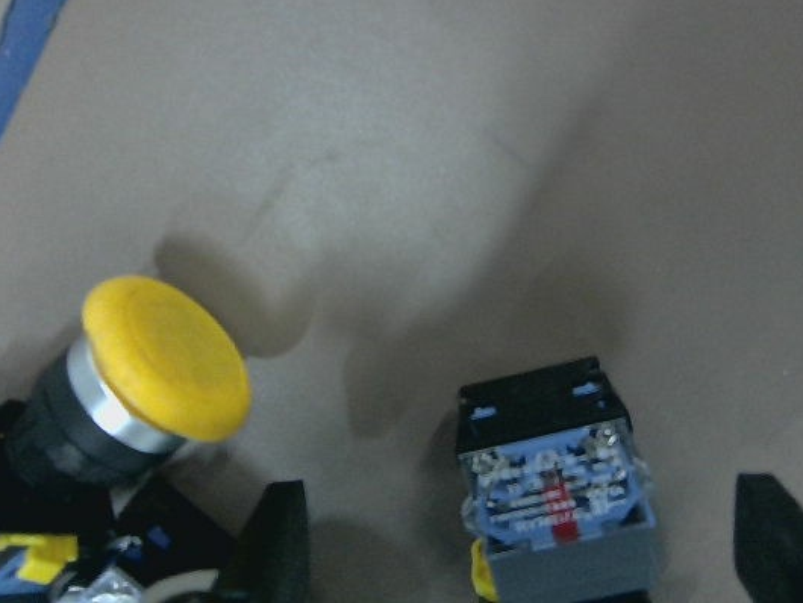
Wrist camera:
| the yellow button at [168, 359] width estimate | 3.8 centimetres. |
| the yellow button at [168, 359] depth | 13.0 centimetres. |
